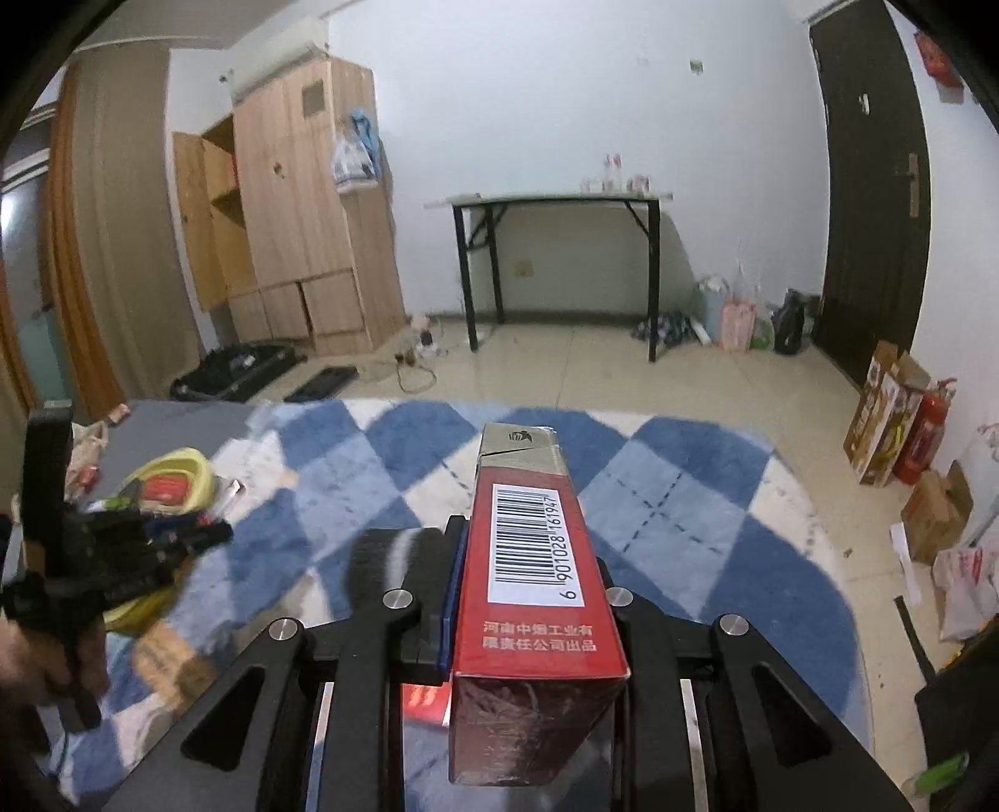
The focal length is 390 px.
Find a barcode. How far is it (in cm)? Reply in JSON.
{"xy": [532, 565], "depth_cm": 8.2}
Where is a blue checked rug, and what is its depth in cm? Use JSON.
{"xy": [698, 519], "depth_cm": 26.6}
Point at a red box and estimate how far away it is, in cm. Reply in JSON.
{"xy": [539, 655], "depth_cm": 5.8}
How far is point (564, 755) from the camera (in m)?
0.067
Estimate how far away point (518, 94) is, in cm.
137.8
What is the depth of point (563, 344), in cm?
180.0
